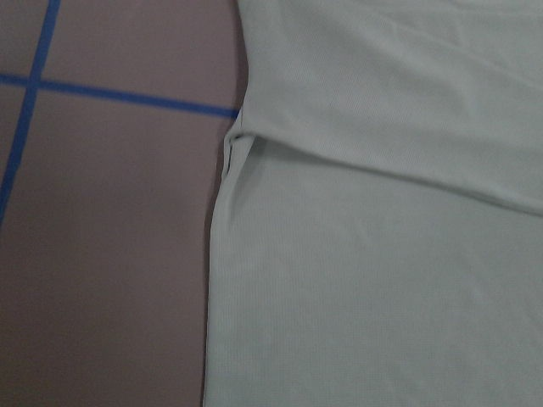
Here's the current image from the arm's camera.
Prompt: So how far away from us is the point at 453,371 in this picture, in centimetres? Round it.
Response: 34 cm

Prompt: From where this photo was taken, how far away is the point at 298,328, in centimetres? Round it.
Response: 33 cm

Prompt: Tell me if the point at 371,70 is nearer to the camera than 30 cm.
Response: No

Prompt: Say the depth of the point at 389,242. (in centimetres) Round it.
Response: 35 cm

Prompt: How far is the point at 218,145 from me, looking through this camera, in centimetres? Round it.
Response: 35 cm

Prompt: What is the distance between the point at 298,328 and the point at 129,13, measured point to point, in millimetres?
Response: 317 mm

